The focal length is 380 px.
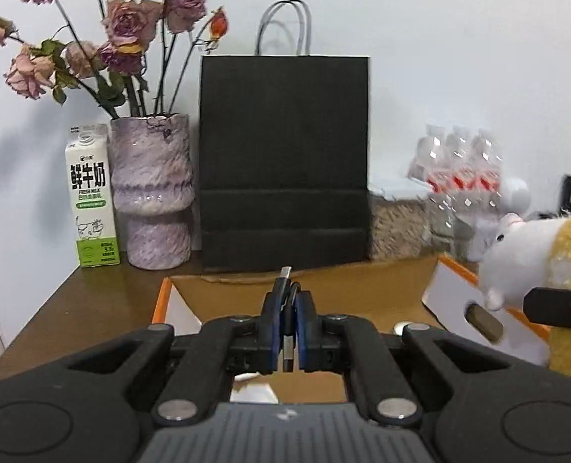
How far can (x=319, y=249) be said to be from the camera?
0.58 metres

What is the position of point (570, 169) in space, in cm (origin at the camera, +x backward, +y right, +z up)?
(-71.7, 70.1, 14.0)

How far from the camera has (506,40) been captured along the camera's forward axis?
2.009 ft

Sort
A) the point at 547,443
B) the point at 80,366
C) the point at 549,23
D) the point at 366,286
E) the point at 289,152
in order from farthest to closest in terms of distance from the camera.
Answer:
the point at 549,23 > the point at 289,152 > the point at 366,286 > the point at 80,366 > the point at 547,443

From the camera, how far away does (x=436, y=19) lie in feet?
1.94

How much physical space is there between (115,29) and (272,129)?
265 mm

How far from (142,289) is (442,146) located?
567 mm

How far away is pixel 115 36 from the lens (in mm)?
376

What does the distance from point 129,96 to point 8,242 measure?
0.47 m

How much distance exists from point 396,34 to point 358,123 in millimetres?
233

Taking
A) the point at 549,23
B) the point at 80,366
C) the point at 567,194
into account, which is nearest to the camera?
the point at 80,366

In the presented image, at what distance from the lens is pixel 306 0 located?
1.866 ft

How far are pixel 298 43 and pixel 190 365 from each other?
62.9 centimetres

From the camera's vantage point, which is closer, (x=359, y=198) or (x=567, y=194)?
(x=359, y=198)

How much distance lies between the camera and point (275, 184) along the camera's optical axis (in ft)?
1.82

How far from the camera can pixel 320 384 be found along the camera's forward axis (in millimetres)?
331

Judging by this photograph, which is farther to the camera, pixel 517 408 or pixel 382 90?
pixel 382 90

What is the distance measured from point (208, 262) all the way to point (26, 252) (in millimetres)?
444

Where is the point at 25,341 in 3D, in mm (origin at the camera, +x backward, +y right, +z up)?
(-359, -313, -138)

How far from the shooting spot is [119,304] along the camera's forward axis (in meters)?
0.47

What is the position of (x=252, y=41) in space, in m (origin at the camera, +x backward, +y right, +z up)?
(-0.585, -0.058, 0.327)

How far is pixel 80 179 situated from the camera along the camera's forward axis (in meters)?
0.53
